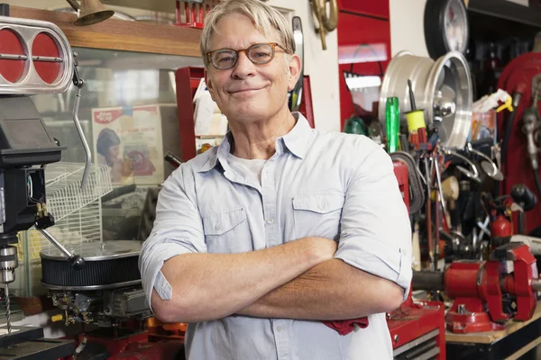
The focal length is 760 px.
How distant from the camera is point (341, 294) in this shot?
172 cm

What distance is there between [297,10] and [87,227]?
5.47 feet

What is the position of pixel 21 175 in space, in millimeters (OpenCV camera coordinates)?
(-588, -10, 1782)

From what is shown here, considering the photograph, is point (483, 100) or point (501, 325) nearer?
point (501, 325)

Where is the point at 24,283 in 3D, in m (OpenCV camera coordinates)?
(-0.88, 0.37, 2.72)

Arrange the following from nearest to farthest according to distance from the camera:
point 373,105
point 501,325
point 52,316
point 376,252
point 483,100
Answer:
point 376,252 < point 52,316 < point 501,325 < point 373,105 < point 483,100

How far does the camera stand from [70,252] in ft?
7.53

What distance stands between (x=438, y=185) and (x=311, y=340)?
7.74ft

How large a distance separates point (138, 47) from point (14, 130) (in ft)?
4.46

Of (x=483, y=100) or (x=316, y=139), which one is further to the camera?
(x=483, y=100)

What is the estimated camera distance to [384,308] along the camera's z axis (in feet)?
5.69

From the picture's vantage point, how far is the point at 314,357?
1.77 meters

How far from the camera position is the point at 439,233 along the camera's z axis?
4160 mm

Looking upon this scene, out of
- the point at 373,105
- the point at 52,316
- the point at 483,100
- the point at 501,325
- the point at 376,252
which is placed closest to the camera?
the point at 376,252

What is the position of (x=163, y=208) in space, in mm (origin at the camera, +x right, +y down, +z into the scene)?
(-279, 74, 1973)

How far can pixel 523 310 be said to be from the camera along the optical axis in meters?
3.30

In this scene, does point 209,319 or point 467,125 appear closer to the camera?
point 209,319

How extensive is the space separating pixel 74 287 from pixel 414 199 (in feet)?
5.44

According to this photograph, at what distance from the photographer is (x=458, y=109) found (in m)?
5.00

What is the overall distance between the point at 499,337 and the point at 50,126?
2.08 metres

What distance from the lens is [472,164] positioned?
418 cm

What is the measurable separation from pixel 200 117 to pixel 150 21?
453mm

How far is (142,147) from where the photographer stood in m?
3.25
